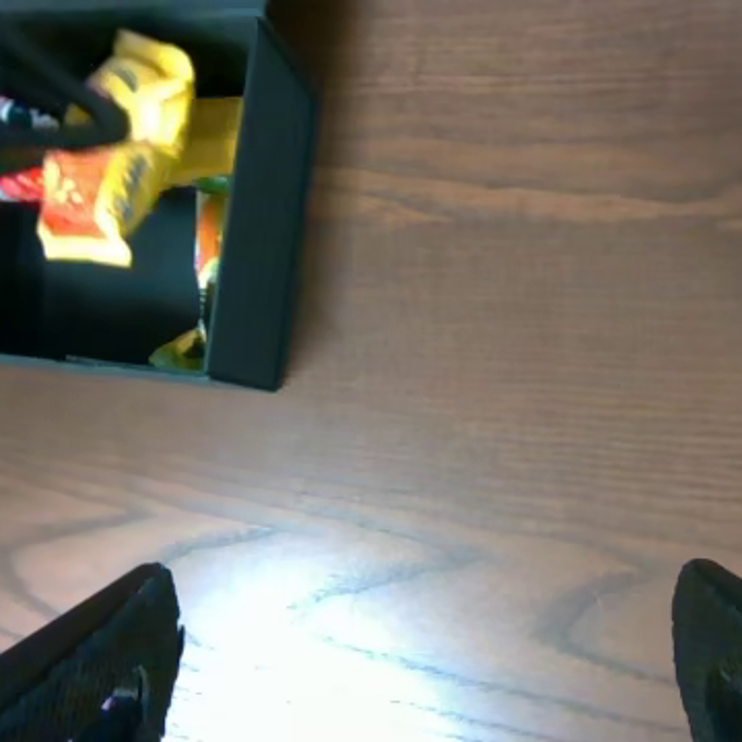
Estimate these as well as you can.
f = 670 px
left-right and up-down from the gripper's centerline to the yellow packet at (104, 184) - Left: 0.146 m; up: 0.021 m
